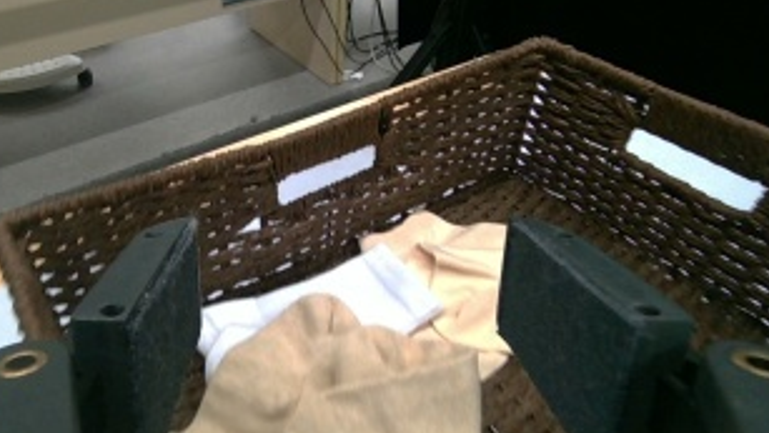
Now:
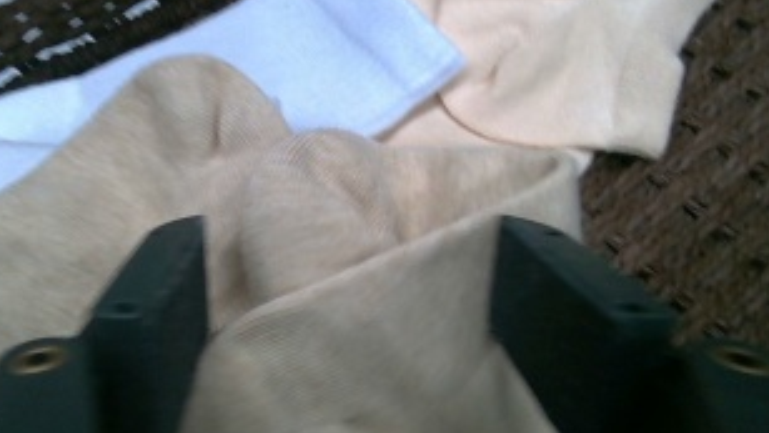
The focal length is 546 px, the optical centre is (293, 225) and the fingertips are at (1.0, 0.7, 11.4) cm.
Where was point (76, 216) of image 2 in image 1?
[272, 354]
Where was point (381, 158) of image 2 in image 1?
[398, 340]
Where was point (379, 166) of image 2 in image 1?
[396, 342]
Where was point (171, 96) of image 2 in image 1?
[313, 309]
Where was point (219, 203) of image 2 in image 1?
[329, 353]
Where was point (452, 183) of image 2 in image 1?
[430, 357]
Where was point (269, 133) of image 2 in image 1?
[353, 328]
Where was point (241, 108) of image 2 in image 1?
[342, 316]
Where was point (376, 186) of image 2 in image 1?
[393, 351]
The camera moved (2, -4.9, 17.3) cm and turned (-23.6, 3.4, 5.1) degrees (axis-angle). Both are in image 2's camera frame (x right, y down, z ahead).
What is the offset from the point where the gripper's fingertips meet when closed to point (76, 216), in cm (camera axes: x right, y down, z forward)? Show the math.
In image 1: (272, 354)
Lens distortion: small
Corrected for the turn = (272, 354) rotated by (23.6, -3.4, -5.1) degrees = (241, 129)
Shift in x = 241 - 76 = 165 px
Pixels from centre = 241 - 293 = -52 px
Depth = (focal length · move right - pixels from centre · move ahead) / shift = (546 · 2 - (-52) · 17.3) / 165 = (1092 - (-899.6)) / 165 = 1991.6 / 165 = 12.1 cm
Right of the camera = (x - centre x) · depth / focal length = (76 - 293) · 12.1 / 546 = -4.8 cm
Down from the camera = (y - centre y) · depth / focal length = (216 - 225) · 12.1 / 546 = -0.2 cm
From the fingertips = (right, down, depth) - fingertips = (-4.8, -0.2, 12.1) - (1.0, 0.7, 11.4) = (-5.8, -0.9, 0.7) cm
If I closed now, would that point be between the fingertips? no
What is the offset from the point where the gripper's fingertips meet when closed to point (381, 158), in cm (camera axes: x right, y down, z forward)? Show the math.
In image 1: (398, 340)
Lens distortion: small
Corrected for the turn = (398, 340) rotated by (23.6, -3.4, -5.1) degrees = (364, 104)
Shift in y = 104 - 158 = -54 px
Pixels from centre = 104 - 225 = -121 px
Depth = (focal length · move down - pixels from centre · move ahead) / shift = (546 · (-4.9) - (-121) · 17.3) / (-54) = (-2675.4 - (-2093.3)) / (-54) = -582.1 / (-54) = 10.8 cm
Right of the camera = (x - centre x) · depth / focal length = (381 - 293) · 10.8 / 546 = 1.7 cm
Down from the camera = (y - centre y) · depth / focal length = (158 - 225) · 10.8 / 546 = -1.3 cm
From the fingertips = (right, down, depth) - fingertips = (1.7, -1.3, 10.8) - (1.0, 0.7, 11.4) = (0.7, -2.0, -0.6) cm
If I closed now, would that point be between the fingertips? no
